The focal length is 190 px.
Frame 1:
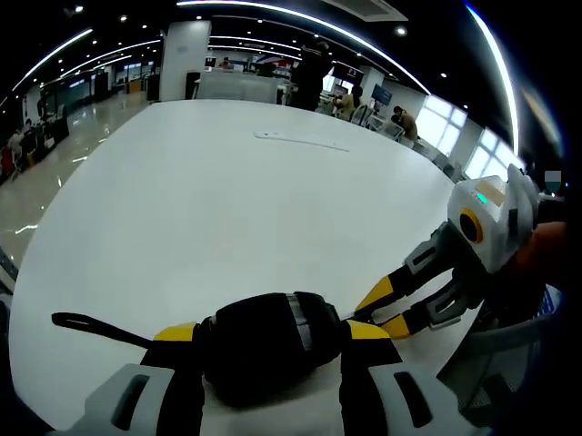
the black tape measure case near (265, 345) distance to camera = 7 cm.
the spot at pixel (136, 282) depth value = 15 cm.
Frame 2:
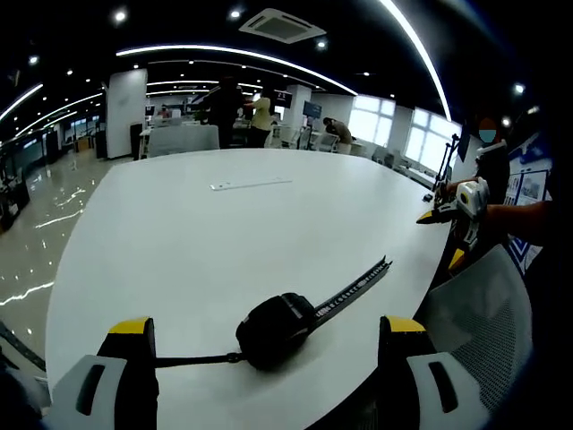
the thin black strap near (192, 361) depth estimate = 17 cm.
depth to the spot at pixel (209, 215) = 43 cm.
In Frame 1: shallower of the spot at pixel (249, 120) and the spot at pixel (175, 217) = The spot at pixel (175, 217).
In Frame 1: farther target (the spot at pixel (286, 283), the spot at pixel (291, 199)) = The spot at pixel (291, 199).
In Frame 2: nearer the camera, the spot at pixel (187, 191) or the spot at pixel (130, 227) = The spot at pixel (130, 227).
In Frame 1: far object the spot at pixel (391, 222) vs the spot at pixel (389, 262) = The spot at pixel (391, 222).
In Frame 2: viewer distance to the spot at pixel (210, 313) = 23 cm.
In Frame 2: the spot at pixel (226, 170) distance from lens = 72 cm.
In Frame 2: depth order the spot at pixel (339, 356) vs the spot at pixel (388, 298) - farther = The spot at pixel (388, 298).
